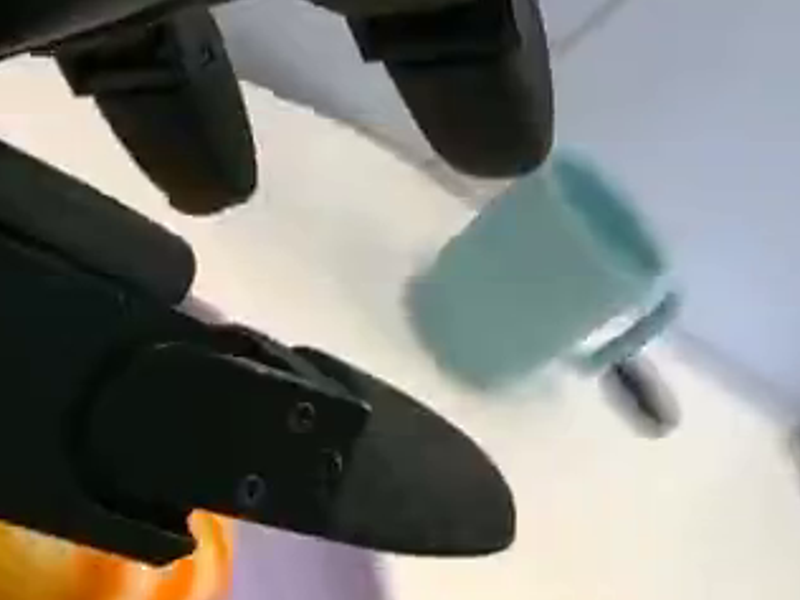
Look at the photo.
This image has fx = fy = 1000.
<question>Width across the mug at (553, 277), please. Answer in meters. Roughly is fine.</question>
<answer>Somewhere near 0.11 m.</answer>
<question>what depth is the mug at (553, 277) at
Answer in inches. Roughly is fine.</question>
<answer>The camera is 17 in from the mug at (553, 277).</answer>
